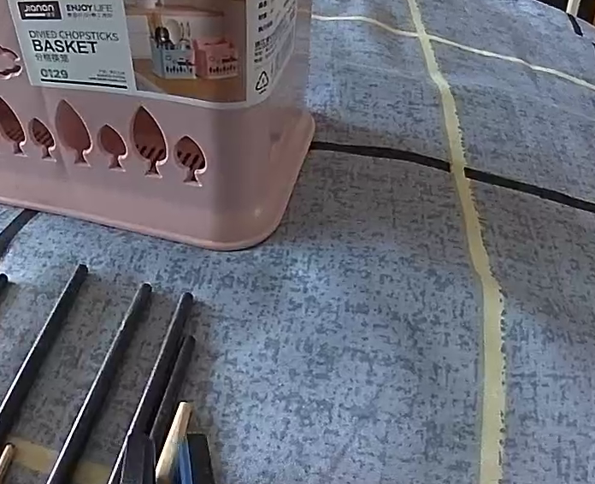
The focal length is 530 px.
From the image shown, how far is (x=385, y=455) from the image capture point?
0.127m

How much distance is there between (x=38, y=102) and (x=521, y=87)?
0.863 ft

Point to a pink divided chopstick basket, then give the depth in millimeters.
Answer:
[114, 72], 139 millimeters

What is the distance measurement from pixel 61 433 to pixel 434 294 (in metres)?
0.120

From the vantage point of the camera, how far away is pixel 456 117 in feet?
0.810

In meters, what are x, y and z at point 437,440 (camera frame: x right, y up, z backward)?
(0.040, -0.051, -0.131)

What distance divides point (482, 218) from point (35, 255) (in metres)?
0.165

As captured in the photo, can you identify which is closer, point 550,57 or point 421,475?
point 421,475

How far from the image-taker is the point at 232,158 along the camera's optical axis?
15.7 cm

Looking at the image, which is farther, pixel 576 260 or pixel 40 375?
pixel 576 260

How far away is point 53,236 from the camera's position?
0.559ft

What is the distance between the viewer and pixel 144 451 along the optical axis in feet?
0.353

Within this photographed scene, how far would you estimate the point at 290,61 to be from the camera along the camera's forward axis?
0.168 metres

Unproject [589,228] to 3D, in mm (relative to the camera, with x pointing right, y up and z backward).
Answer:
(128, 10, -202)

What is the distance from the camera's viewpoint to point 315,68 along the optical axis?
0.874ft

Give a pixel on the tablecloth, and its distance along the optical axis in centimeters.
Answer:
(550, 345), 15.6 centimeters

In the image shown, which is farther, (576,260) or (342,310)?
(576,260)

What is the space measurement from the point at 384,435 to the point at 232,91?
99 mm

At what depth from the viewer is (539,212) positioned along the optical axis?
8.05 inches

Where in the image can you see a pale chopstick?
[171, 444]
